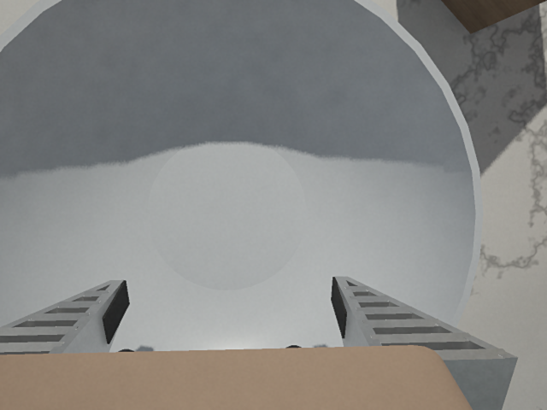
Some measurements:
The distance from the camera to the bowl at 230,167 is 19 centimeters.
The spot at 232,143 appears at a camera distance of 18 centimeters.
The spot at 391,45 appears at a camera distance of 14 centimeters.
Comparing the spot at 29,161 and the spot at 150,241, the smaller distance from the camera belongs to the spot at 29,161.
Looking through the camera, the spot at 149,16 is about 14 centimeters away.
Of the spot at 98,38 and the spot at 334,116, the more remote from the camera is the spot at 334,116.
